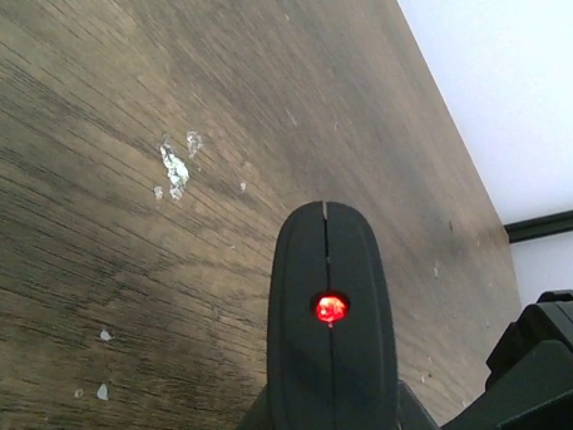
Question: Along the viewing direction, how far away is the spot at pixel [400, 88]?
1: 16.4 inches
2: 9.5 inches
Answer: 1

Question: What's the z-distance of the spot at pixel [70, 418] from the camera?
1: 2.2 inches
2: 0.7 inches
3: 1.2 inches
4: 3.9 inches
Answer: 4

Question: Distance between the spot at pixel [519, 286] and the spot at pixel [400, 88] please
1: 92.2 inches
2: 23.7 inches
3: 37.3 inches
4: 58.7 inches
Answer: 2

Question: How far away from the viewer does the spot at pixel [519, 286] sit?
1: 4.1 inches
2: 16.8 inches
3: 8.3 inches
4: 33.9 inches
Answer: 4

